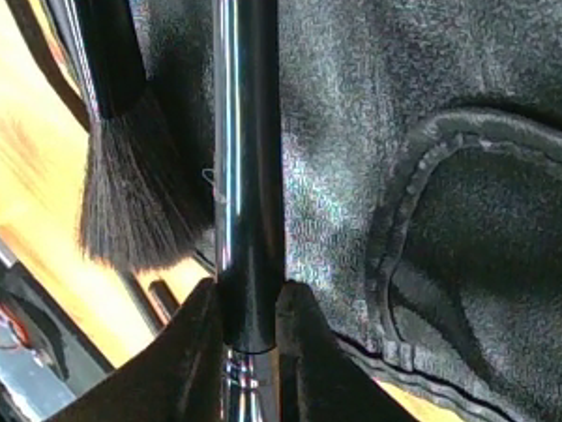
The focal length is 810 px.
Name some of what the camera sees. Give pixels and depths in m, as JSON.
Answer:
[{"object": "fuller-headed brush", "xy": [113, 122], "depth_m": 0.163}, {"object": "thin black brush", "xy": [246, 29], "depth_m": 0.116}]

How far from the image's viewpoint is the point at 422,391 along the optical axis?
16.1 cm

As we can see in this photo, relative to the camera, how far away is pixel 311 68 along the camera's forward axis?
13.6 cm

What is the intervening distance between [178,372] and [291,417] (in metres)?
0.018

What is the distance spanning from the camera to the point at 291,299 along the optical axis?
0.419 feet

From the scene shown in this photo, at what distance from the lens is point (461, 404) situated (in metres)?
0.153

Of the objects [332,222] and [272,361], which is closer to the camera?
[272,361]

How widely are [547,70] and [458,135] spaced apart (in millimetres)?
20

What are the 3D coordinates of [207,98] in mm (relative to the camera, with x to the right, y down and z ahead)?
(-15, -23, 165)

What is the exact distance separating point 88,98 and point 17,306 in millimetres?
382

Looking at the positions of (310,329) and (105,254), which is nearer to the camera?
(310,329)

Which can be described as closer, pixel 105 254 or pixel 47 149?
pixel 105 254

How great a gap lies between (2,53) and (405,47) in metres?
0.191

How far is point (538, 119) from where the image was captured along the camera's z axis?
103mm

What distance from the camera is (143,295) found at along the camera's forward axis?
29.7 centimetres

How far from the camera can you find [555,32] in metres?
0.093

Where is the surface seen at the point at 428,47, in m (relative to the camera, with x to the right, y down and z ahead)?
(0.021, -0.023, 0.112)

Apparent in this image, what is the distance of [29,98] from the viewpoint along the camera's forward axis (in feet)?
0.906
